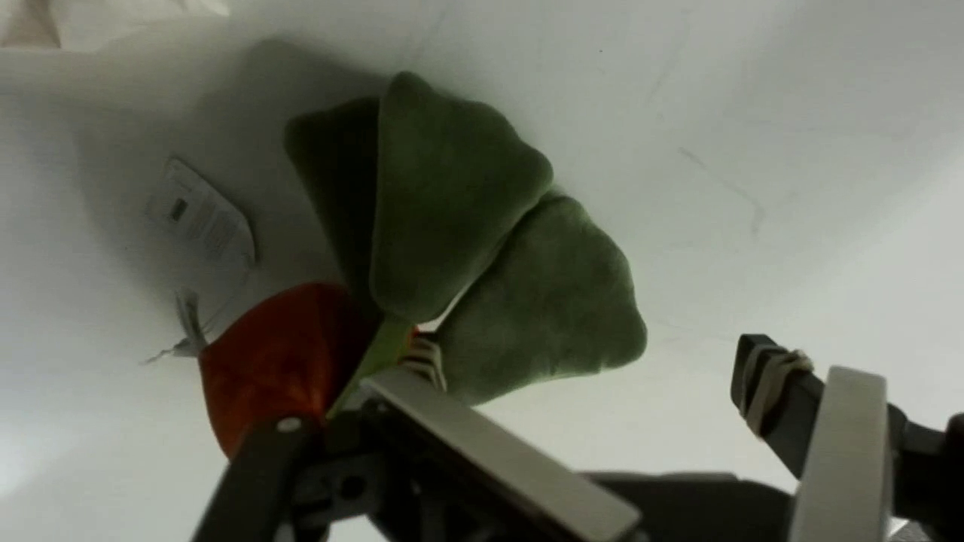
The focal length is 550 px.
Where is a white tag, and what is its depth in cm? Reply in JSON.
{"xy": [189, 209], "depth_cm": 24.3}
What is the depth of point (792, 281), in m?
0.200
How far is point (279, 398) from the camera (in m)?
0.170
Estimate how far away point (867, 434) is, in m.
0.099
